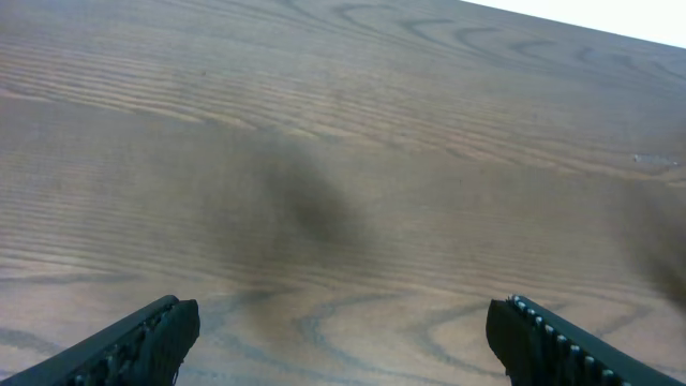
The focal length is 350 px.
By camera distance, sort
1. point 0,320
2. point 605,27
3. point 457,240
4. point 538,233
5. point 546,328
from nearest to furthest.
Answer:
point 546,328 → point 0,320 → point 457,240 → point 538,233 → point 605,27

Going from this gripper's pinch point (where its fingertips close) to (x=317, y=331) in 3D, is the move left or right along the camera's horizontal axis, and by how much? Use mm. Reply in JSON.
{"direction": "left", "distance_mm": 25}

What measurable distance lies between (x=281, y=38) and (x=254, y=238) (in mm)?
300

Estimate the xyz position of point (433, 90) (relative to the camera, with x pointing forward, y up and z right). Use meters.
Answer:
(0.501, 0.148, 0.126)

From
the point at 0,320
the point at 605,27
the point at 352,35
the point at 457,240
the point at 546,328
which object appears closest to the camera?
the point at 546,328

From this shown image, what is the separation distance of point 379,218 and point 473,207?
12.1cm

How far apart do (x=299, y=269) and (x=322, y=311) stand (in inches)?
1.81

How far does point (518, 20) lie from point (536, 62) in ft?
0.345

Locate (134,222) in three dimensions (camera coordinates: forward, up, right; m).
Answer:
(0.336, -0.028, -0.205)

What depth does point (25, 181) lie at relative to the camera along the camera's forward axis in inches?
13.10

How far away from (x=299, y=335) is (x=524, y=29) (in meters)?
0.634

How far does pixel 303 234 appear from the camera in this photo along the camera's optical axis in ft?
1.197

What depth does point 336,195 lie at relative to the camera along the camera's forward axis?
39.3 centimetres

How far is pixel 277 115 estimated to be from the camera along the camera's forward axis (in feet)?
1.401

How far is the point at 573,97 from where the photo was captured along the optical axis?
0.559 metres

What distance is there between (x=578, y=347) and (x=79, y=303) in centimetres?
36.3

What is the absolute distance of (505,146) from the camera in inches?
18.87

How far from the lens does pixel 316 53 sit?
491 millimetres

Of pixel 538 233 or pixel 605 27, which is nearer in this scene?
pixel 538 233

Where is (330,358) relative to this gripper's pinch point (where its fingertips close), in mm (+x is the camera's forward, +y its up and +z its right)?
(220, -116, -13)

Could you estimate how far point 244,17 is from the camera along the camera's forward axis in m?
0.497

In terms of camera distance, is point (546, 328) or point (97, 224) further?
point (97, 224)

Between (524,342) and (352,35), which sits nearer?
(524,342)

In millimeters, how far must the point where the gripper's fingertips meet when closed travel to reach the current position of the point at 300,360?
247

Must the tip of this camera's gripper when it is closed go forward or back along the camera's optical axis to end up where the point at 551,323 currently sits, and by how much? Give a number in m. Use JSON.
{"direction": "back", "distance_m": 0.019}

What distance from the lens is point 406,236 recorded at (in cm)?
38.7

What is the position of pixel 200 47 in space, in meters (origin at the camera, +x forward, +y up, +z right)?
(0.455, 0.192, -0.191)
